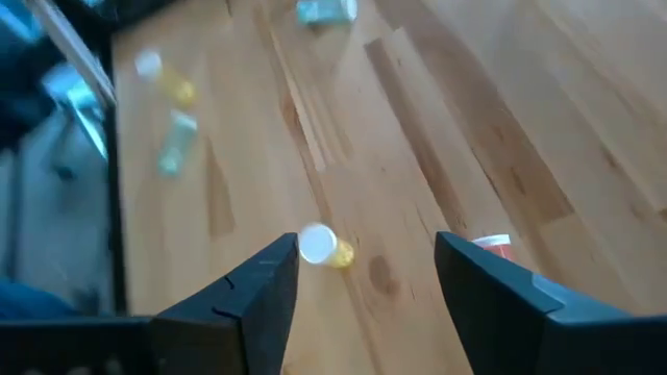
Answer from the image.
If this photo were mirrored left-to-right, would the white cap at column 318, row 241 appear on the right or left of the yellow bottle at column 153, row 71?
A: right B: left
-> B: left
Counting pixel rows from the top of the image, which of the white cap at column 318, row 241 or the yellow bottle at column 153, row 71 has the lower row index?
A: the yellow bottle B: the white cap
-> A: the yellow bottle
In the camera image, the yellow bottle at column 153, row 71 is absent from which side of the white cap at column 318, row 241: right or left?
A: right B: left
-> A: right
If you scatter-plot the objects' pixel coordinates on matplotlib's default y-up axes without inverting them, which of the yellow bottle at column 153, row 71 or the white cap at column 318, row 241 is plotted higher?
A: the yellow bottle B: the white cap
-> B: the white cap
